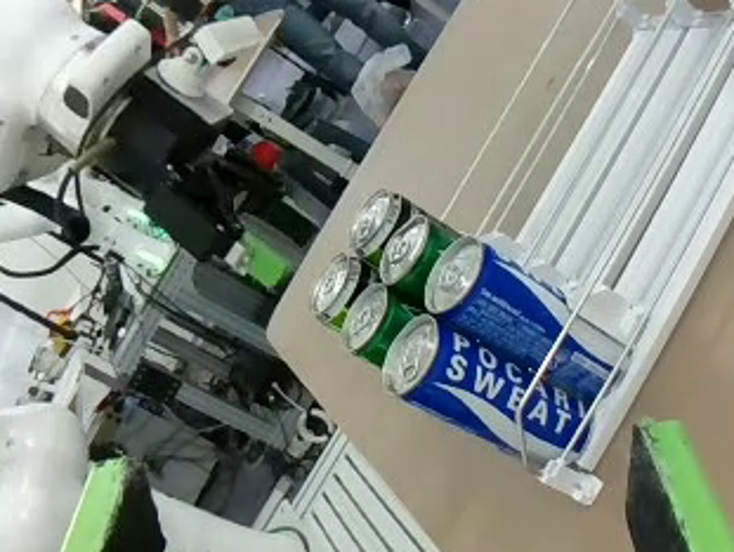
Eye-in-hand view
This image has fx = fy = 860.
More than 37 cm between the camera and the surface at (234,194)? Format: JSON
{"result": true}

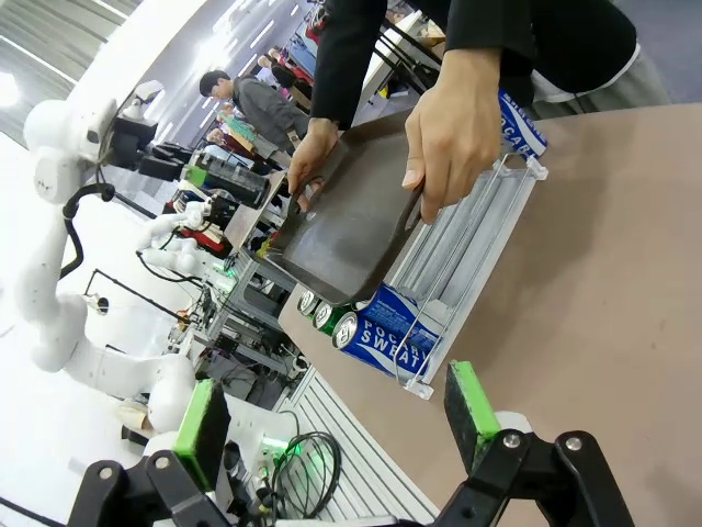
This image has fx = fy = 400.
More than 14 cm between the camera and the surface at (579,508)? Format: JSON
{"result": false}

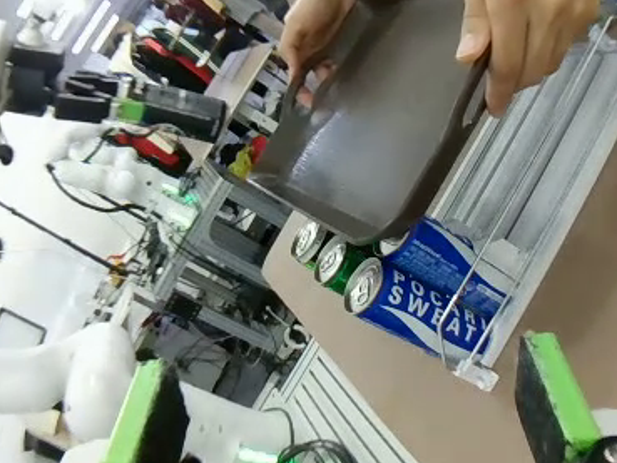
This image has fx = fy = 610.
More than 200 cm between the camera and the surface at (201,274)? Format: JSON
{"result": true}

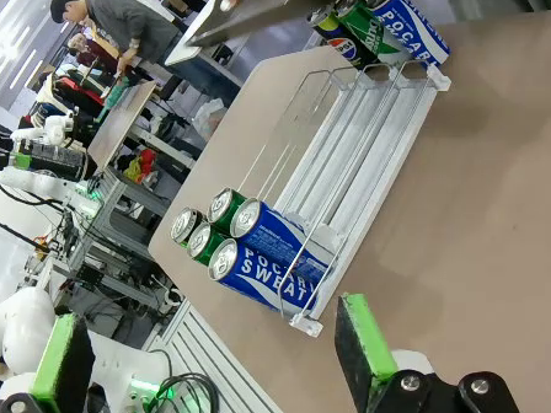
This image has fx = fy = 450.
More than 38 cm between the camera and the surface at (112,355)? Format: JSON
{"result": true}

